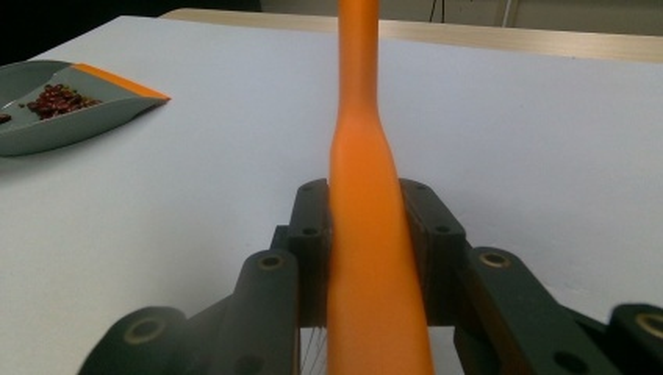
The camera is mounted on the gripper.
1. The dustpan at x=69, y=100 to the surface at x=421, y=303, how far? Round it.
Around 37 cm.
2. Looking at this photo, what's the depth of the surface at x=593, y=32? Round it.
Around 112 cm.
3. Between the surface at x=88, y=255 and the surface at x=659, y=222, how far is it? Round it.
Around 29 cm.
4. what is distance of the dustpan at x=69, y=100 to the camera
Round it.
Around 31 cm.
